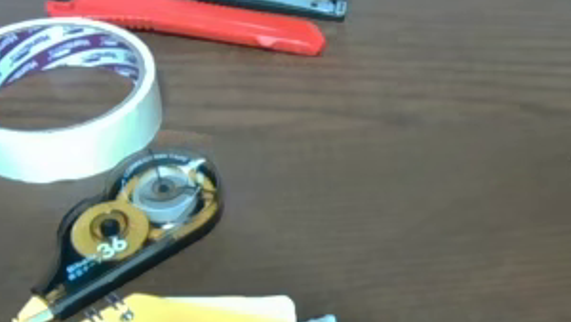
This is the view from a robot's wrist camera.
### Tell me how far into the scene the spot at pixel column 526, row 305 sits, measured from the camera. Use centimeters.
23.9

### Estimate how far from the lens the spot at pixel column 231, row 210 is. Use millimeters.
284

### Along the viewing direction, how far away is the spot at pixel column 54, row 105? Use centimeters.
33.7

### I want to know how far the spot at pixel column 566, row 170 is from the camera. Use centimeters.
29.9

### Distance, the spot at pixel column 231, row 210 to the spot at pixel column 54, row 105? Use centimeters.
11.4

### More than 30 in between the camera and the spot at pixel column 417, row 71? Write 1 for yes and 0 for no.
0

